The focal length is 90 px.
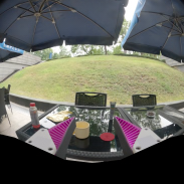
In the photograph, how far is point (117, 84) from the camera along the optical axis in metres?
3.77

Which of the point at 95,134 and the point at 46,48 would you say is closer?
the point at 95,134

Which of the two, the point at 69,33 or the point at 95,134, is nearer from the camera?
the point at 95,134

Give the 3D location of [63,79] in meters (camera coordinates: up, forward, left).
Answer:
(0.571, 4.122, 1.376)

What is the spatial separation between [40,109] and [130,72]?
4482 millimetres

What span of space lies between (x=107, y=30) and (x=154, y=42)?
1333mm

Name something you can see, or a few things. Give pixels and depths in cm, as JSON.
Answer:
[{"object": "yellowish cup", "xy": [81, 129], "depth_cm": 44.4}, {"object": "lawn", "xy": [96, 73], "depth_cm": 440.1}, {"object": "red lid", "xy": [108, 137], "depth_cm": 47.8}]

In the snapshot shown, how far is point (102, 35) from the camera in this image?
1.72 metres

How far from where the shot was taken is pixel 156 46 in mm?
1693

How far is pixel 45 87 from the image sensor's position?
3782mm

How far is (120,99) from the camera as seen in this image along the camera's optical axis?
3178 mm

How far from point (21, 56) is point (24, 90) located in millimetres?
3639

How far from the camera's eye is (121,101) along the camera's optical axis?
3.14m

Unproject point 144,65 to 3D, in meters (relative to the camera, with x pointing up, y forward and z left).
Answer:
(1.631, 4.835, -3.433)

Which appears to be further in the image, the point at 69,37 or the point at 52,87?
the point at 52,87

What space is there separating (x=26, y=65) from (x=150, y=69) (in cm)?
890.7

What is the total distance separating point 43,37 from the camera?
5.727 feet

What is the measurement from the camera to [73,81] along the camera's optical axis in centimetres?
404.0
